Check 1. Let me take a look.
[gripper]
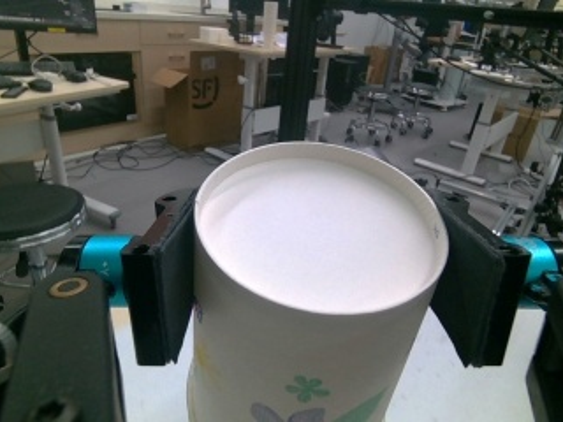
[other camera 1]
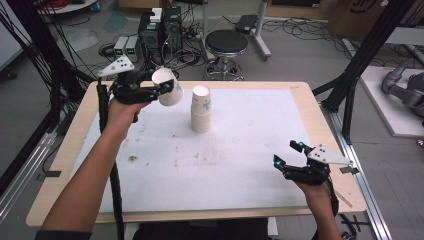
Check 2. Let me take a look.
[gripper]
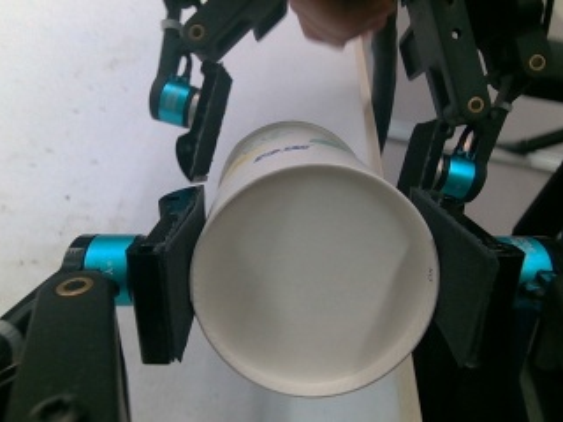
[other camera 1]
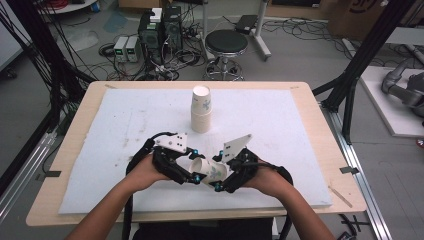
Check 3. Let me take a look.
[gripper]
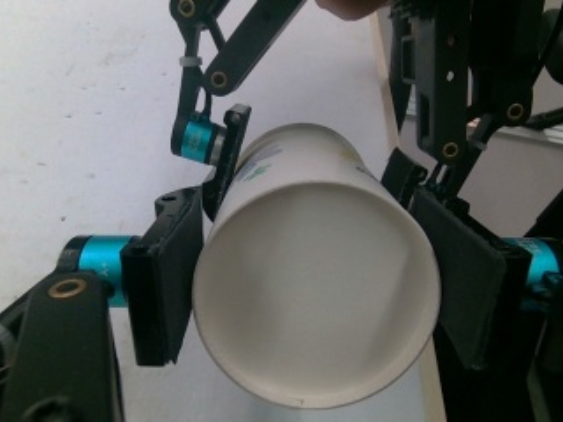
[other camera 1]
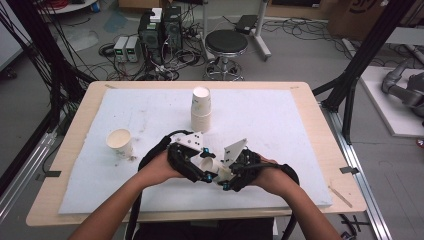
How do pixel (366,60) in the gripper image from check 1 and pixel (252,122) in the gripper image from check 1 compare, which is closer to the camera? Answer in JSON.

{"value": "pixel (252,122) in the gripper image from check 1"}

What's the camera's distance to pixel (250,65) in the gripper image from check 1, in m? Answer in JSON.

{"value_m": 2.13}

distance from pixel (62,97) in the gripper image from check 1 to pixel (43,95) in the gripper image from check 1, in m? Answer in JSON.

{"value_m": 0.06}

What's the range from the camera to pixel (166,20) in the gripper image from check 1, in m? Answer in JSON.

{"value_m": 2.59}

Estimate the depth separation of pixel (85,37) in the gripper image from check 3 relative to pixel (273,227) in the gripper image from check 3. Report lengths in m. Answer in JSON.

{"value_m": 0.22}

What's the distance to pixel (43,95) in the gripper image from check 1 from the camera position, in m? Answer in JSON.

{"value_m": 1.23}

